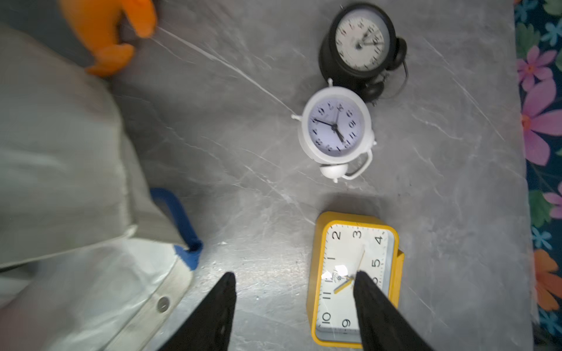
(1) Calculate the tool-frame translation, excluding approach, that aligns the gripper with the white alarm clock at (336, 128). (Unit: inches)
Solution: Right: 2.1 in, up: 1.0 in
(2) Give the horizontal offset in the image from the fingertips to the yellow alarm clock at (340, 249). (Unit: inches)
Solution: Right: 2.3 in
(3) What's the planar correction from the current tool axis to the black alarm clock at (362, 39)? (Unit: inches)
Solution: Right: 3.0 in, up: 4.4 in
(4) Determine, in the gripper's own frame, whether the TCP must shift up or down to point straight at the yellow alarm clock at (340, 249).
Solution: Down
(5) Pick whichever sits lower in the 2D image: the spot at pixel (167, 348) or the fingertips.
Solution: The spot at pixel (167, 348)
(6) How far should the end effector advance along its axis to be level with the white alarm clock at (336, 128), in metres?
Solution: 0.164 m
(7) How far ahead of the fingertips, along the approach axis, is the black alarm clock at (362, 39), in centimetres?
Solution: 18.9 cm
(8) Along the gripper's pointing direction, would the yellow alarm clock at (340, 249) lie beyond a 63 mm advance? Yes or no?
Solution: Yes
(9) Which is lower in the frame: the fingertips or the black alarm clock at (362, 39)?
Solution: The fingertips
